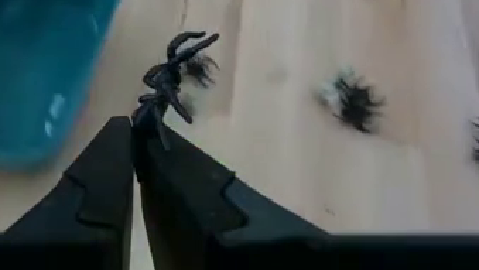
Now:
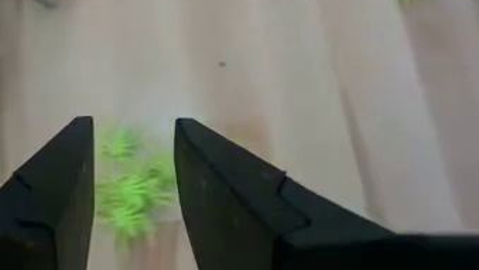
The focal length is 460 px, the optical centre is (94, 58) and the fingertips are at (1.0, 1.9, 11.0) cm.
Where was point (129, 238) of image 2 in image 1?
out of view
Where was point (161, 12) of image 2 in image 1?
[284, 149]
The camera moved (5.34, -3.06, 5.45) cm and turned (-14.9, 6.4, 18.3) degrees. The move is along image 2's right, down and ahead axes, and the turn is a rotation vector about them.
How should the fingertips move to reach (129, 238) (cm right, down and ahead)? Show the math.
In image 1: out of view, so can't triangulate
Estimated depth ≈ 23.0 cm
Right of the camera = (x - centre x) · depth / focal length = (129 - 94) · 23.0 / 460 = 1.8 cm
Down from the camera = (y - centre y) · depth / focal length = (238 - 58) · 23.0 / 460 = 9.0 cm
From the fingertips = (right, down, depth) - fingertips = (1.8, 9.0, 23.0) - (1.0, 1.9, 11.0) = (0.8, 7.1, 12.0) cm
Between the fingers? no
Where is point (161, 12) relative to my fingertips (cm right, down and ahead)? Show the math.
In image 1: (284, 149)
Lens distortion: small
With the camera's turn undone = (284, 149) rotated by (14.9, -6.4, -18.3) degrees = (226, -25)
Parallax in x = 226 - 161 = 65 px
Pixels from centre = 226 - 94 = 132 px
Depth = (focal length · move right - pixels from centre · move ahead) / parallax = (460 · 5.34 - 132 · 5.45) / 65 = (2456.4 - 719.4) / 65 = 1737 / 65 = 26.7 cm
Right of the camera = (x - centre x) · depth / focal length = (161 - 94) · 26.7 / 460 = 3.9 cm
Down from the camera = (y - centre y) · depth / focal length = (12 - 58) · 26.7 / 460 = -2.7 cm
From the fingertips = (right, down, depth) - fingertips = (3.9, -2.7, 26.7) - (1.0, 1.9, 11.0) = (2.9, -4.6, 15.7) cm
Between the fingers? no
